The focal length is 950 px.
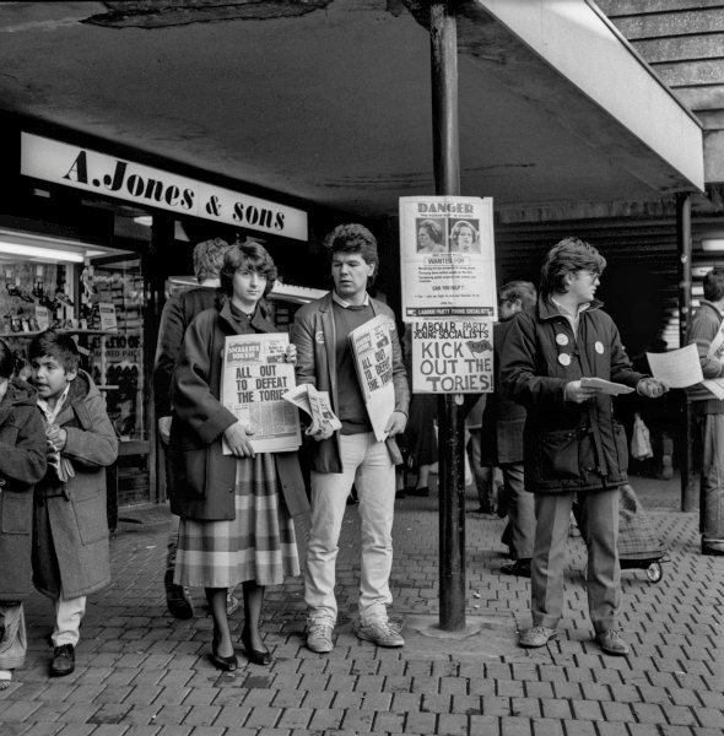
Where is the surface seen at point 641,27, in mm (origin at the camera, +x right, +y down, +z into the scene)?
(2947, -3595, 10023)

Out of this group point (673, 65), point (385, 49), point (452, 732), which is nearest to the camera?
point (452, 732)

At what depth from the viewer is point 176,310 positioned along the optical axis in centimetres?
521

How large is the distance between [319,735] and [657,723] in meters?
1.35

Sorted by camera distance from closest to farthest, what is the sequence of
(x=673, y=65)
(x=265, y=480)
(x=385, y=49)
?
(x=265, y=480)
(x=385, y=49)
(x=673, y=65)

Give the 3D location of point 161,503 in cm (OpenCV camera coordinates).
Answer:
(-199, 134, 940)

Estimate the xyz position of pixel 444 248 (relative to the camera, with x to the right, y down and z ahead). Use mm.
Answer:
(435, -629, 4992)

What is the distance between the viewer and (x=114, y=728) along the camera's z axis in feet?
12.4

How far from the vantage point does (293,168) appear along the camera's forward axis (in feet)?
31.6

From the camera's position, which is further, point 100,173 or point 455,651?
point 100,173

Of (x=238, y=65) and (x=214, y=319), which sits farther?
(x=238, y=65)

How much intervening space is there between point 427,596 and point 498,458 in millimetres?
1216

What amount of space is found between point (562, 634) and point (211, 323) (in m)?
2.44

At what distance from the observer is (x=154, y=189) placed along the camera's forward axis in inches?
348

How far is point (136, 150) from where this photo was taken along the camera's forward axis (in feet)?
28.2

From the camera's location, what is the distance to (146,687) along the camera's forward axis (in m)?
4.21

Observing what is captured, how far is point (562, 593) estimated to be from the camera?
480cm

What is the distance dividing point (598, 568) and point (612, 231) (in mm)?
9124

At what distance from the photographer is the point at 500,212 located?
12328 mm

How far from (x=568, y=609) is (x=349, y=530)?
10.2 feet

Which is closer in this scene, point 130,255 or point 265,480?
point 265,480

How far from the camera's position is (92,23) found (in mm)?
5637

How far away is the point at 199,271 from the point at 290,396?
1273 millimetres
